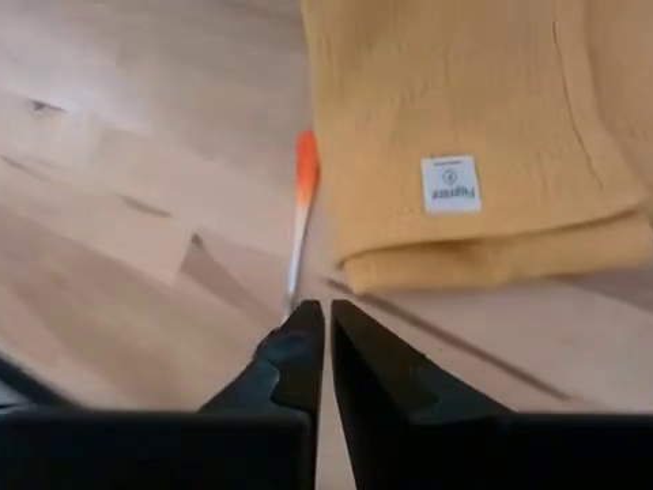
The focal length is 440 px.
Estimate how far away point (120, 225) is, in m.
0.308
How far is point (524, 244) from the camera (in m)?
0.231
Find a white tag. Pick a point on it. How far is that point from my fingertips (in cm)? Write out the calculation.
Where the fingertips would meet: at (330, 319), depth ≈ 10.9 cm
White tag: at (460, 188), depth ≈ 24.1 cm
Forward = object depth - fingertip depth = 24.1 - 10.9 = 13.2 cm
Right of the fingertips ≈ 8.5 cm
Down from the fingertips ≈ -4.9 cm
Distance = sqrt(forward^2 + right^2 + down^2) = sqrt(13.2^2 + 8.5^2 + (-4.9)^2) = 16.4 cm
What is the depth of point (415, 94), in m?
0.262
